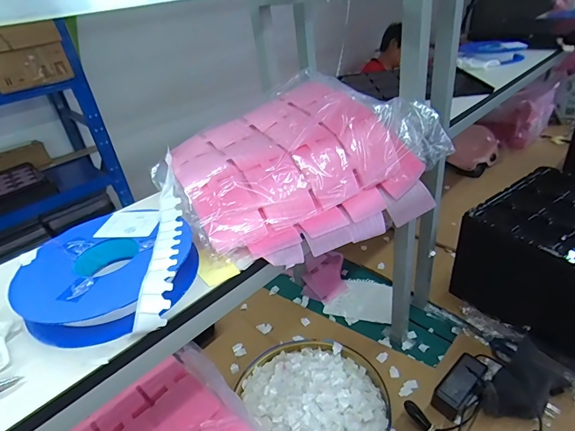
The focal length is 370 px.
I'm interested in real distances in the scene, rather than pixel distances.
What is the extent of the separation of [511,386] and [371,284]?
416 millimetres

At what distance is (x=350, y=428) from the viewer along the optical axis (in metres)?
0.69

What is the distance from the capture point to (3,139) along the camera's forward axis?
2069 mm

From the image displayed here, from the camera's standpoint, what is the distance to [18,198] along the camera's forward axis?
1.84m

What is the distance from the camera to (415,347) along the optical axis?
2.854ft

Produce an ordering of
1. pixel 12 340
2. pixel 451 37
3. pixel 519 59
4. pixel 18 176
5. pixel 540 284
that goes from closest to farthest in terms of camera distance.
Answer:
pixel 12 340
pixel 451 37
pixel 540 284
pixel 519 59
pixel 18 176

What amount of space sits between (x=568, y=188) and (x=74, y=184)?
2503 millimetres

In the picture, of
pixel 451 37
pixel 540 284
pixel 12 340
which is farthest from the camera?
pixel 540 284

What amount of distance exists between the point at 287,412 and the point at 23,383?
19.19 inches

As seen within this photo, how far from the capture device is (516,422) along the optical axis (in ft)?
2.30

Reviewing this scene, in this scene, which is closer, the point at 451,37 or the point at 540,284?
the point at 451,37

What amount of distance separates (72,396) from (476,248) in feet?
2.84

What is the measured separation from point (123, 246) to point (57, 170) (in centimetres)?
217.5

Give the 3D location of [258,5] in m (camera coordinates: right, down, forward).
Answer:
(-0.055, -0.395, 0.692)

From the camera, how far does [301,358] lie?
80.2cm

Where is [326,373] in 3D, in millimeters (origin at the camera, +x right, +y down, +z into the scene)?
(82, 329, 764)

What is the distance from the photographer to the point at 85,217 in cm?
215.9

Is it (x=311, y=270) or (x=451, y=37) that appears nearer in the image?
(x=451, y=37)

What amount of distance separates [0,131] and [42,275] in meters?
2.14

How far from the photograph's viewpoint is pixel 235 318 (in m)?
1.00

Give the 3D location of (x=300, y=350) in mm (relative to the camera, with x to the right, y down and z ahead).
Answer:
(30, 304, 829)

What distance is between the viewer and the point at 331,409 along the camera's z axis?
70.5 centimetres

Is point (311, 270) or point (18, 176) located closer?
point (311, 270)
